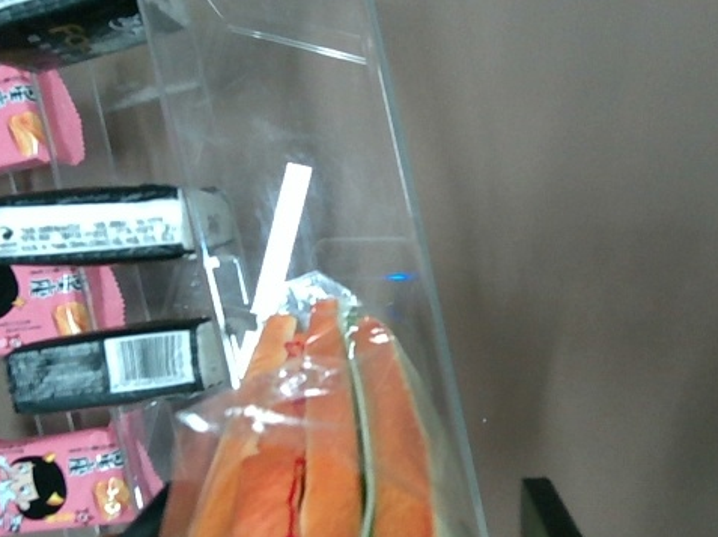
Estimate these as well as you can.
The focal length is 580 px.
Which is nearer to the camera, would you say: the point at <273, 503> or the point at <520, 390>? the point at <273, 503>
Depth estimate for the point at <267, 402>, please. 5.7 inches
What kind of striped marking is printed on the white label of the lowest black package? Barcode
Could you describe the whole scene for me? Small pink and black packaged items are lined up on the left in a clear plastic holder. Next to them, a clear plastic bag holds long orange-brown pieces that look like bread or a similar food. The right side of the picture is a plain, brownish-grey surface.
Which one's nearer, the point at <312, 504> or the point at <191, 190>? the point at <312, 504>
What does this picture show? It shows pink and black packaged items in a clear plastic holder beside a clear bag of long orange-brown pieces, against a plain brownish-grey background.
